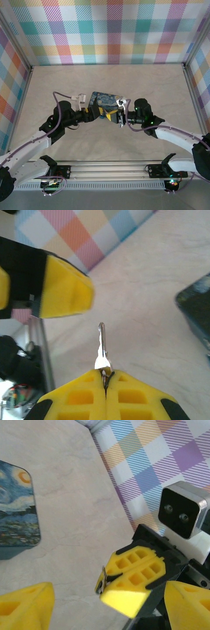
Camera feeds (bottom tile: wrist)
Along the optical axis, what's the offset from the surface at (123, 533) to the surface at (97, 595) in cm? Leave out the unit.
-23.5
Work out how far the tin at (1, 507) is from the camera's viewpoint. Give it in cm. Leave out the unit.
21.9
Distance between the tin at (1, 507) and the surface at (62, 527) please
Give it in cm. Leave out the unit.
18.1
